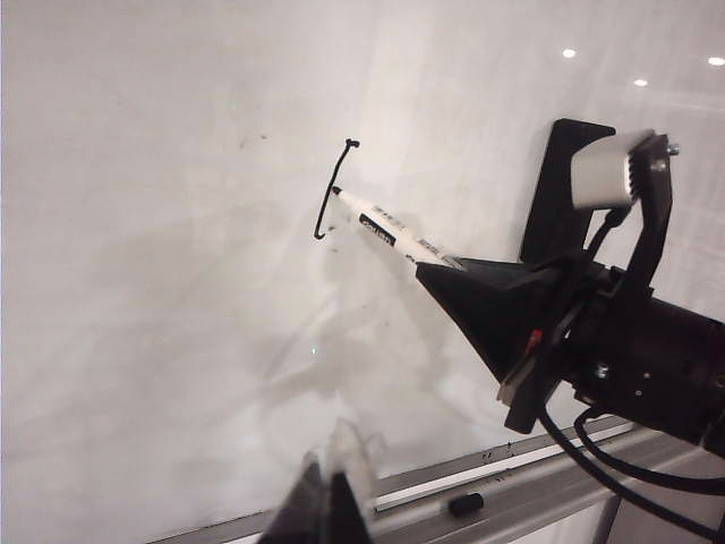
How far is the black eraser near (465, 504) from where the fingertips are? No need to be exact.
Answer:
18 inches
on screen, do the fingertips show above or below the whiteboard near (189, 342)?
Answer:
below
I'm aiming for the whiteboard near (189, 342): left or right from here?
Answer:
left
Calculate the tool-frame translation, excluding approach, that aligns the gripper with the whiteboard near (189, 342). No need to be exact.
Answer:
left: 4 inches / down: 4 inches
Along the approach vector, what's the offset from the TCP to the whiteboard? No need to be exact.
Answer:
7 inches
